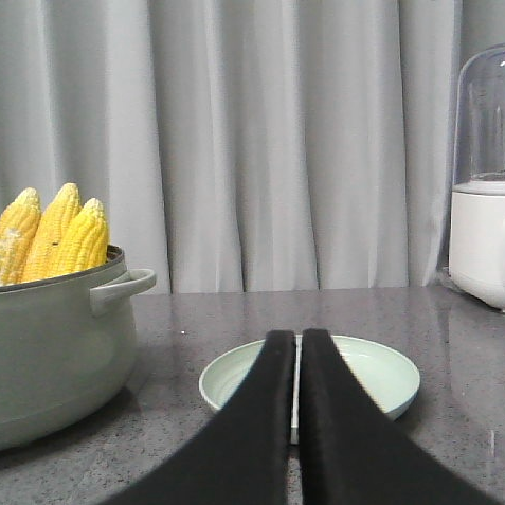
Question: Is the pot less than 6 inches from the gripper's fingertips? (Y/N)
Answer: N.

